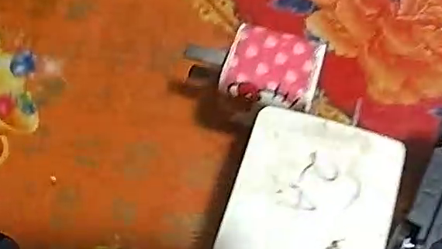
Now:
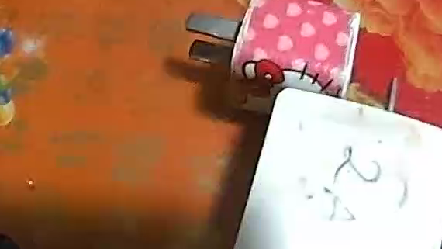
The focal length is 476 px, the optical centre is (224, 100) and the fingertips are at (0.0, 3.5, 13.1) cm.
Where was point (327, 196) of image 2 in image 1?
[293, 191]
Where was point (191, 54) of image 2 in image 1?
[188, 77]
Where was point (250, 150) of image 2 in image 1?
[234, 155]
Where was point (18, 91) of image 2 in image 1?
[41, 105]
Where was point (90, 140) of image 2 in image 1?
[102, 145]
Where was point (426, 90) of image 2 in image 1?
[384, 103]
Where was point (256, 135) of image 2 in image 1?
[239, 142]
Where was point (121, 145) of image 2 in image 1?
[127, 149]
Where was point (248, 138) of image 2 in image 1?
[233, 144]
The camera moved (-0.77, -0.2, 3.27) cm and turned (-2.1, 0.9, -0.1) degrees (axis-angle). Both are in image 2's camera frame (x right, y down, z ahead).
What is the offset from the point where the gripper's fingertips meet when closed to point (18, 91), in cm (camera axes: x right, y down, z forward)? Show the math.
In image 1: (41, 105)
Lens distortion: too large to triangulate
Estimated depth ≈ 15.4 cm
Right of the camera ≈ -7.1 cm
Down from the camera ≈ -0.3 cm
From the fingertips = (right, down, depth) - fingertips = (-7.1, -0.3, 15.4) - (0.0, 3.5, 13.1) = (-7.1, -3.8, 2.3) cm
Between the fingers? no
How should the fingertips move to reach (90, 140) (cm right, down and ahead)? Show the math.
In image 1: (102, 145)
Lens distortion: small
With the camera's turn undone = (102, 145) rotated by (2.1, -0.9, 0.1) degrees = (94, 127)
Disparity in y = 127 - 140 = -13 px
Pixels from centre = 127 - 100 = 27 px
Depth = (focal length * move down - pixels from centre * move ahead) / disparity = (476 * (-0.2) - 27 * 3.27) / (-13) = (-95.2 - 88.29) / (-13) = -183.49 / (-13) = 14.1 cm
Right of the camera = (x - centre x) * depth / focal length = (90 - 224) * 14.1 / 476 = -4.0 cm
Down from the camera = (y - centre y) * depth / focal length = (140 - 100) * 14.1 / 476 = 1.2 cm
From the fingertips = (right, down, depth) - fingertips = (-4.0, 1.2, 14.1) - (0.0, 3.5, 13.1) = (-4.0, -2.3, 1.0) cm
Between the fingers? no
